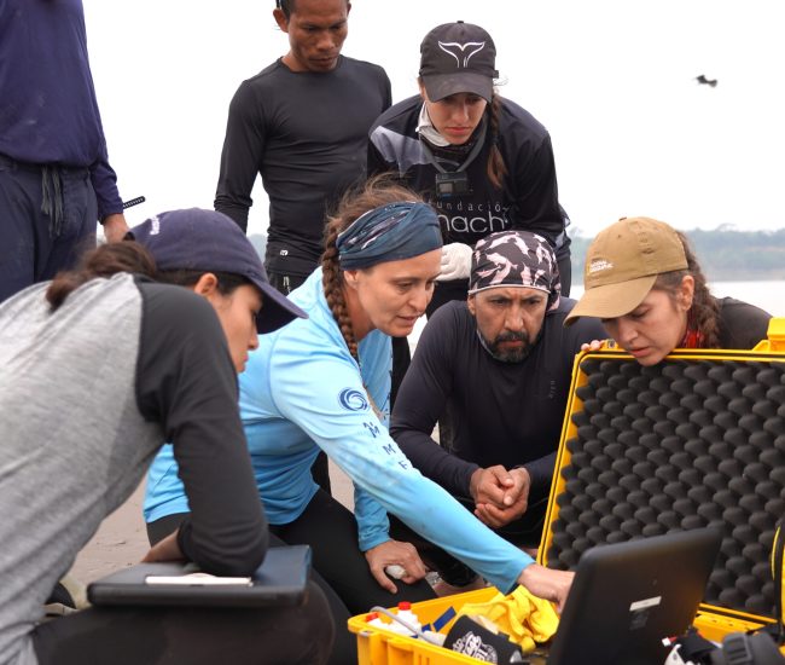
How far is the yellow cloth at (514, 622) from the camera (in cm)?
264.3
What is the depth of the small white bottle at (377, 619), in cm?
256.1
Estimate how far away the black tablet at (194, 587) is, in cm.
193.8
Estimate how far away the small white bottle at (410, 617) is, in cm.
256.6
